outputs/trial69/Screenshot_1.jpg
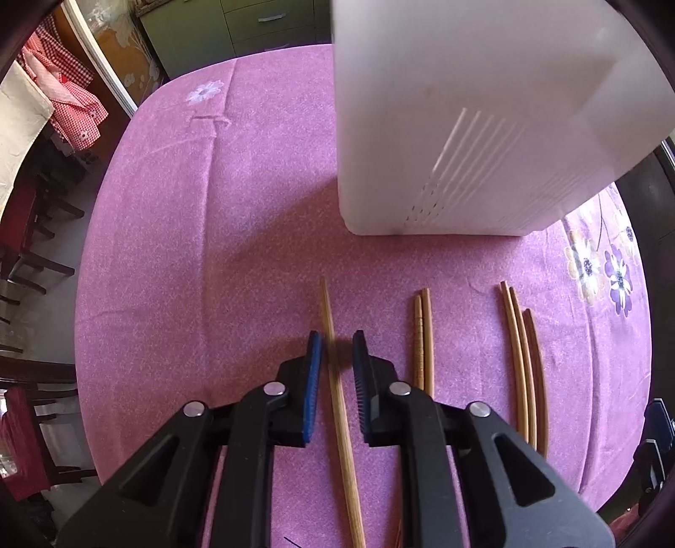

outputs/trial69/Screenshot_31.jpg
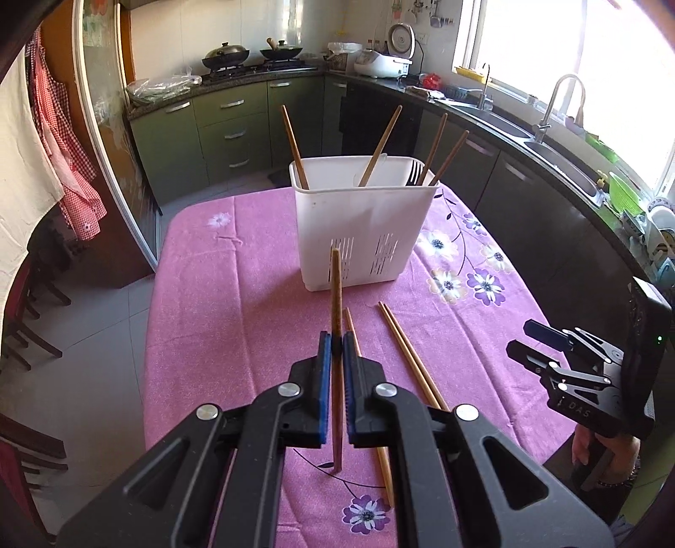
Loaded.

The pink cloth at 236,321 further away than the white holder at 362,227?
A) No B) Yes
B

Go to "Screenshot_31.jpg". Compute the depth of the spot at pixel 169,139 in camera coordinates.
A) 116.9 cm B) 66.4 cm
A

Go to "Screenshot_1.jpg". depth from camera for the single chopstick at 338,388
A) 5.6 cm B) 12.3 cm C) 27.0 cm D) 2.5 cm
B

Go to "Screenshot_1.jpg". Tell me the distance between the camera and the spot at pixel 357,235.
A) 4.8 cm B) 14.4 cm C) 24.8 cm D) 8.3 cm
B

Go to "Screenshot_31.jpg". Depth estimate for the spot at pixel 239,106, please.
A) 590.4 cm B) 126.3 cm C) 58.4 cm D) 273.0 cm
B

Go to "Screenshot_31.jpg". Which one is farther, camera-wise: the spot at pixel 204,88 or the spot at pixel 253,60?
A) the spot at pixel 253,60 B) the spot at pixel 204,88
A

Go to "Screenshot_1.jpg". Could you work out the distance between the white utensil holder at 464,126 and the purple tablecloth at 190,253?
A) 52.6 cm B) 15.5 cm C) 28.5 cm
B

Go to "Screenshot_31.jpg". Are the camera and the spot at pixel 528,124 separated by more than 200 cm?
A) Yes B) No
B

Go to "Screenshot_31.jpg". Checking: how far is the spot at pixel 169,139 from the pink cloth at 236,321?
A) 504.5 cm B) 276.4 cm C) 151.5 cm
C

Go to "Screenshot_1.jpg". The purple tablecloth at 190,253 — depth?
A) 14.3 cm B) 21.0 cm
A

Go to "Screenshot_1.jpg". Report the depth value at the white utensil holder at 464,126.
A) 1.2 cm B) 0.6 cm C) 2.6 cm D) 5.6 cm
D

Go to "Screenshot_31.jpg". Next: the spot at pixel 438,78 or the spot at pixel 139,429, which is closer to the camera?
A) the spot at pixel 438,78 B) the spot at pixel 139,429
B

